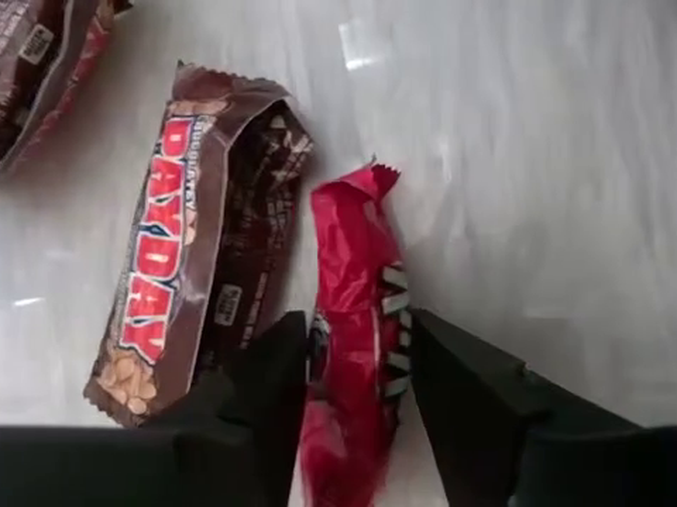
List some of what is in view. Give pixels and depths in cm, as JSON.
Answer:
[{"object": "dark brown bar", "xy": [184, 288], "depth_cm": 9.9}]

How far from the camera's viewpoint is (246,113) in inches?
3.92

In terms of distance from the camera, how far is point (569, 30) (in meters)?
0.106

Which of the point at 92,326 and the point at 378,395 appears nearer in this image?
the point at 378,395

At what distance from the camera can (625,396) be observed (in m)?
0.099

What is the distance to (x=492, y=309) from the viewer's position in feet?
0.348

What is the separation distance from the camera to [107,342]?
4.20 inches

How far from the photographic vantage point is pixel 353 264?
94 millimetres

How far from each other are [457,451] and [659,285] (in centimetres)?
5.7

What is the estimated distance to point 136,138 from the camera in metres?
0.131

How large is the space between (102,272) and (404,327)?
0.090 m

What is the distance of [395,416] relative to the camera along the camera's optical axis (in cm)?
9.9

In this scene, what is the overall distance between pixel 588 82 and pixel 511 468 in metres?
0.085

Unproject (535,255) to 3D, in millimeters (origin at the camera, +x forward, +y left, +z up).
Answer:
(105, -44, 0)

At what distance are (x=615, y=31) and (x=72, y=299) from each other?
157mm

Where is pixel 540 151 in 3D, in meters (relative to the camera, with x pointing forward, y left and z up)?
(0.106, -0.046, 0.023)

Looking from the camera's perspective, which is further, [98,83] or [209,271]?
[98,83]

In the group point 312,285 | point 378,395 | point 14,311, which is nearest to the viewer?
point 378,395
